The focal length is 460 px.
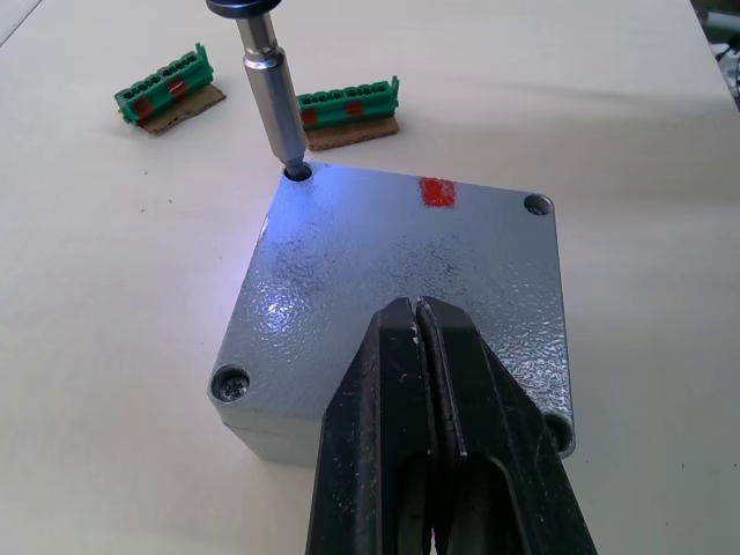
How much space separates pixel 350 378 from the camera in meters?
0.081

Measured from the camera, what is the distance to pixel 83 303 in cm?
15.0

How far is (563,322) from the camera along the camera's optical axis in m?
0.104

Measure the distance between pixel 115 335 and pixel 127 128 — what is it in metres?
0.102

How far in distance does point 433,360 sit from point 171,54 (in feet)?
0.724

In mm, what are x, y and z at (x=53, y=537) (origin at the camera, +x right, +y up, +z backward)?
(-80, -66, -115)

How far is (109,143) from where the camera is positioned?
192 mm

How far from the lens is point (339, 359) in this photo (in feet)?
0.309

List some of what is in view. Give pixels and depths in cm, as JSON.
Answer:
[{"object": "grey lid", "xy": [405, 248], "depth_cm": 11.2}]

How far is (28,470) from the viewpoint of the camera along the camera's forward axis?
12.3 cm

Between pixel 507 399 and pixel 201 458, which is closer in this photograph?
pixel 507 399

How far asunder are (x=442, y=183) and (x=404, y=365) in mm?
65

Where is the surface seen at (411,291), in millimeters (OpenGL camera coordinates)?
(9, -4, -106)

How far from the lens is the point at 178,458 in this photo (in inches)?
4.97

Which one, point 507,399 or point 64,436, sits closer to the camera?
point 507,399

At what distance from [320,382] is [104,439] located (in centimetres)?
7.9

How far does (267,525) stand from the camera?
0.119 m

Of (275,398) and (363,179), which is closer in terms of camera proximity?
(275,398)
